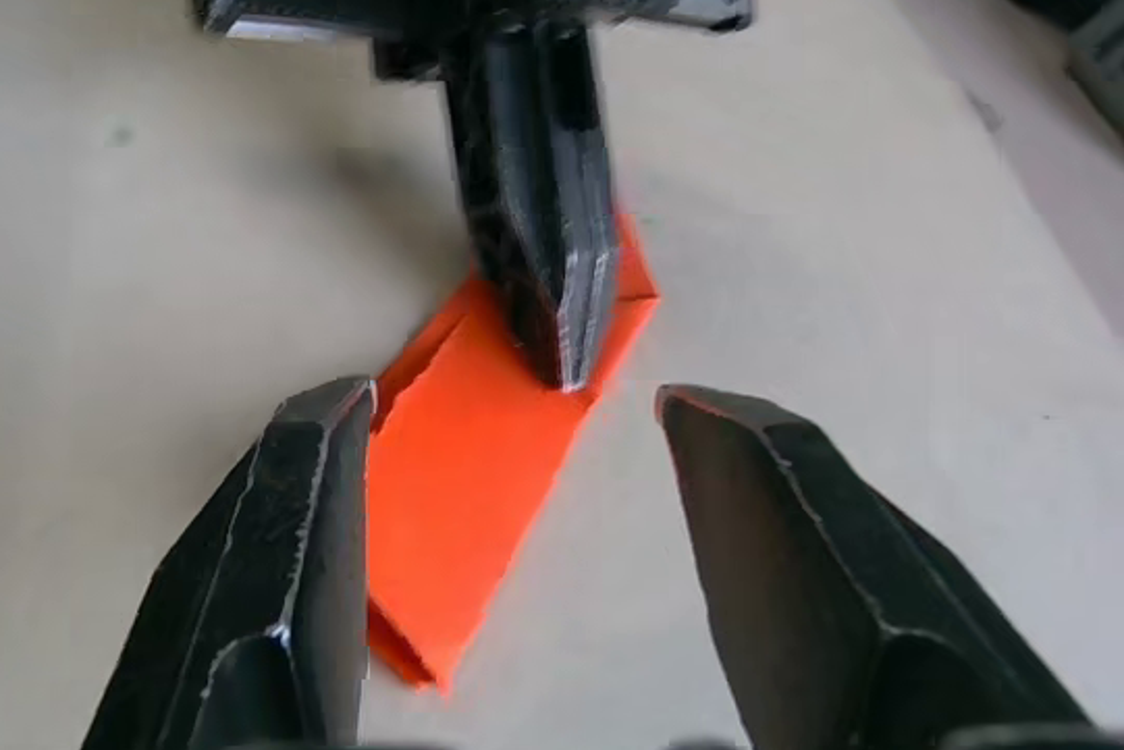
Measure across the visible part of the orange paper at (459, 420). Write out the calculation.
True span ≈ 3.9 cm
Opposite edges: (380, 378), (556, 472)
Span in the image = √((556 − 380)² + (472 − 378)²) = 200 px
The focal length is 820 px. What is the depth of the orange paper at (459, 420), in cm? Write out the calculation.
Distance from the camera = focal length × true span / span in the image = 820 × 3.9 / 200 = 16.0 cm
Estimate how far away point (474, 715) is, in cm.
13.1
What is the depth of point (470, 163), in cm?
16.2
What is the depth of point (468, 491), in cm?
15.0
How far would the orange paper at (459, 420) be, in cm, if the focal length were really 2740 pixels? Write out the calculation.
Distance from the camera = focal length × true span / span in the image = 2740 × 3.9 / 200 = 53.4 cm
